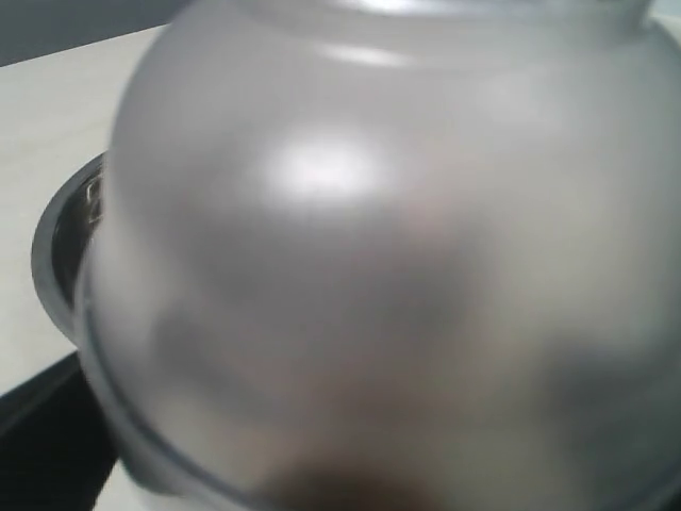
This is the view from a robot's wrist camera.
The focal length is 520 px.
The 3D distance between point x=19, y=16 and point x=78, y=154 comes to 542 millimeters.
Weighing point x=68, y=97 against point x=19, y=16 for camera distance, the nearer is point x=68, y=97.
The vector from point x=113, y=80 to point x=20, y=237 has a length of 244 millimeters.
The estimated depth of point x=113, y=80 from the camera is 512 millimeters.
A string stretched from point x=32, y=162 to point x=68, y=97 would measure 116 millimeters.
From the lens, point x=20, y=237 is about 321 millimeters away.
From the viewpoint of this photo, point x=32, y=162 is 388 millimeters away.
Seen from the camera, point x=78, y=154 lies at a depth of 401 millimeters.
